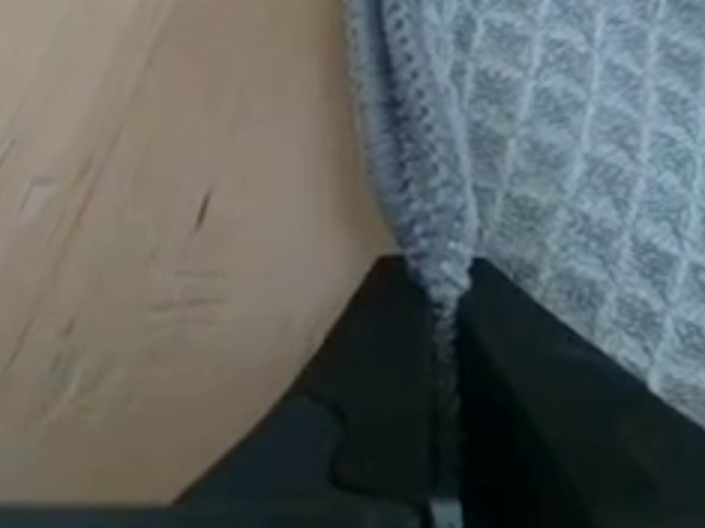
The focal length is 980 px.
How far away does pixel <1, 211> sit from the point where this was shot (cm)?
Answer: 10.7
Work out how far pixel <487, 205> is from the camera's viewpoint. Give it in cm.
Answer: 11.6
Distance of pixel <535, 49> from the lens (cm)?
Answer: 12.0
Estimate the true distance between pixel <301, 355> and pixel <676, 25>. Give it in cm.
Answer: 6.5
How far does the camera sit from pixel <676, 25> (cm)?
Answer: 12.5
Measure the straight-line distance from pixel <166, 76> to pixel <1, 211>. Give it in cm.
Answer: 2.4
